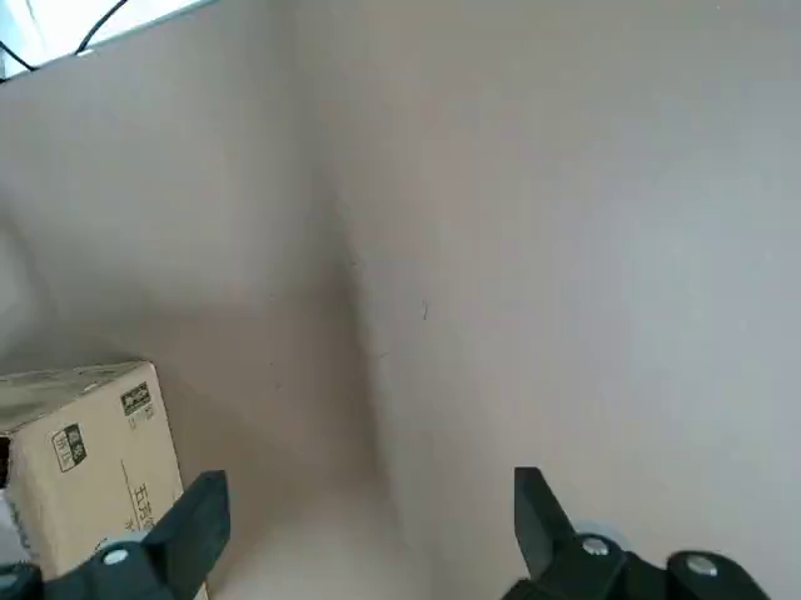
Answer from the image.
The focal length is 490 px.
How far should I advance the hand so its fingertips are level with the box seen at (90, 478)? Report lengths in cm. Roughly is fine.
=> 29
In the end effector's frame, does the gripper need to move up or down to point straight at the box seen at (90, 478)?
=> down
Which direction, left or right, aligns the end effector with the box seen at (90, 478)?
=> left
